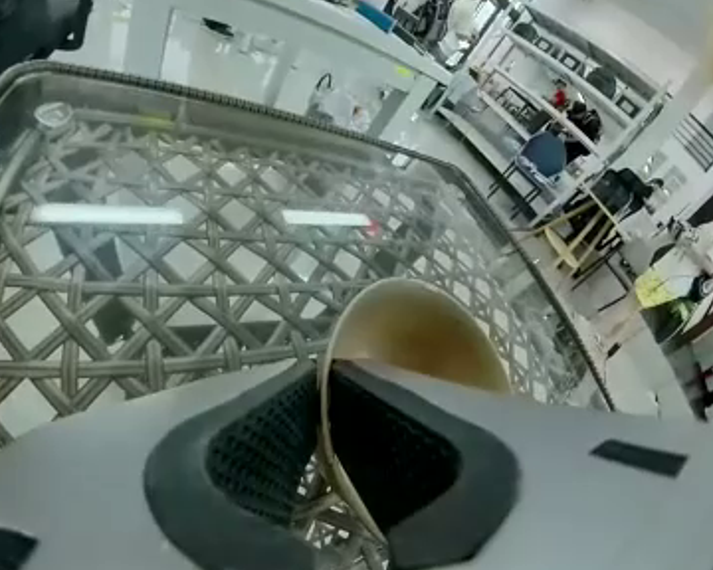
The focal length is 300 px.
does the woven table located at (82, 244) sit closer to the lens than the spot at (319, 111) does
yep
